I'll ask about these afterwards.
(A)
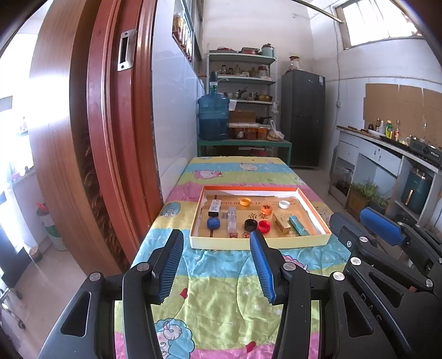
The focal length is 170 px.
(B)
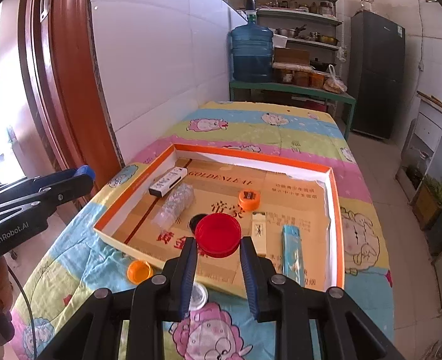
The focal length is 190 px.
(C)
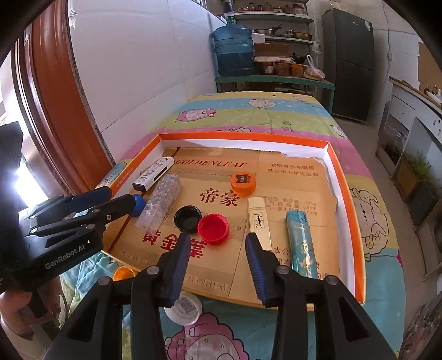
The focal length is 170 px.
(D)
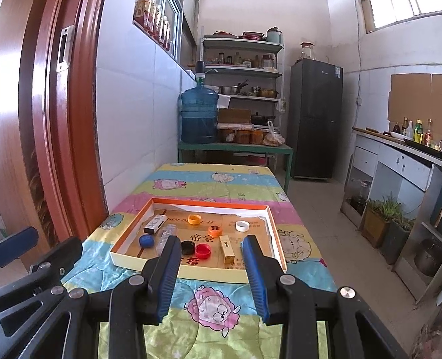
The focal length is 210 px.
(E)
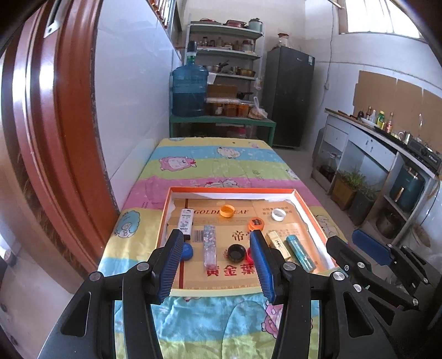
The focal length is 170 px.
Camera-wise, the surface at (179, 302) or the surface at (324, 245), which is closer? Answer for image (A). surface at (179, 302)
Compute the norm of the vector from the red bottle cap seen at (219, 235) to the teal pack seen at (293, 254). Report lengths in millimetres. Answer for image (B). 117
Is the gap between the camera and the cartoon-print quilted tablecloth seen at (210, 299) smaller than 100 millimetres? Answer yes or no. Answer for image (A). No.
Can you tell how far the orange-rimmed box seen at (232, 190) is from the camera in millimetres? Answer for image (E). 383
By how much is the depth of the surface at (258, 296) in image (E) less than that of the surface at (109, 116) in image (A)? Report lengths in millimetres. 81
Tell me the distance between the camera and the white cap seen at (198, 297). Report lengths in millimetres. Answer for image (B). 167
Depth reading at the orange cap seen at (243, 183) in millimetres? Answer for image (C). 194
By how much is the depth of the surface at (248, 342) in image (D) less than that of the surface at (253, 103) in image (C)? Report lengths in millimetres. 268
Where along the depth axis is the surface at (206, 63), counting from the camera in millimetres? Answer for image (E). 1931
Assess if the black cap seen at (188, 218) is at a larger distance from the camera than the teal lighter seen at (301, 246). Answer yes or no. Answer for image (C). Yes.
